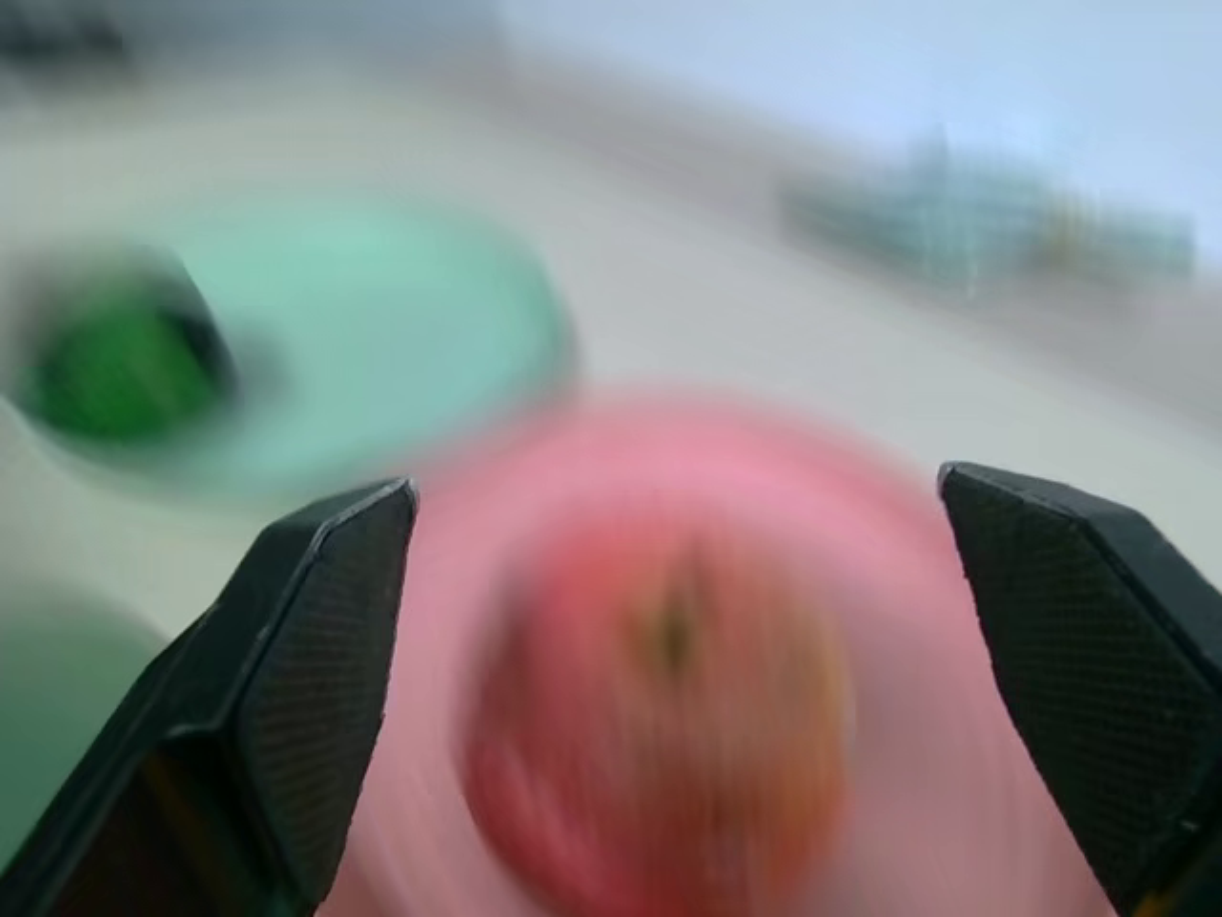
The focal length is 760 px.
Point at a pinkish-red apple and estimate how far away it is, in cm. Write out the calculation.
Location: (655, 740)
Endpoints: (472, 711), (848, 711)
Size in pixels = 848 - 472 = 376 px
True size: about 8.9 cm
Depth = focal length * true size / size in pixels = 760 * 8.9 / 376 = 18.0 cm
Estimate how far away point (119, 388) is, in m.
0.223
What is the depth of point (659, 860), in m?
0.155
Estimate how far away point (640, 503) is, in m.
0.237
